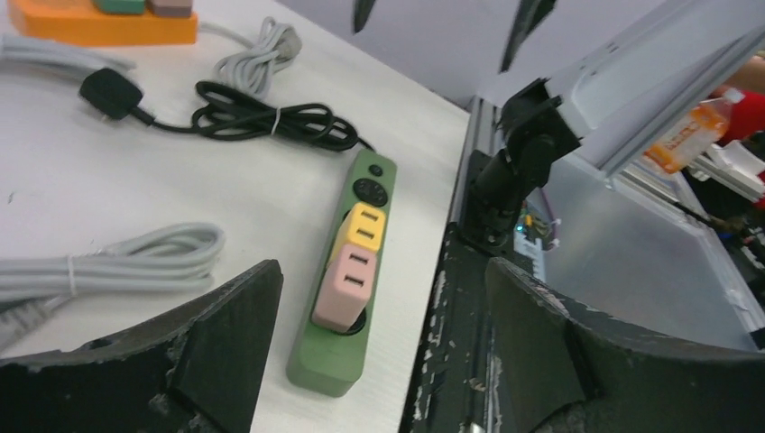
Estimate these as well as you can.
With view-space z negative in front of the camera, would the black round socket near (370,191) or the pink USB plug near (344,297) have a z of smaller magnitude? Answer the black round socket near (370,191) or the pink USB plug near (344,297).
the pink USB plug

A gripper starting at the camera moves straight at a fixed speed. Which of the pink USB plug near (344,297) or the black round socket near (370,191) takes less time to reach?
the pink USB plug

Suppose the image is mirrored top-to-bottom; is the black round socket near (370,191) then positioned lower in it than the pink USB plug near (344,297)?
yes

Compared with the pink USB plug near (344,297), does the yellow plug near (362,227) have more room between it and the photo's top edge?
no

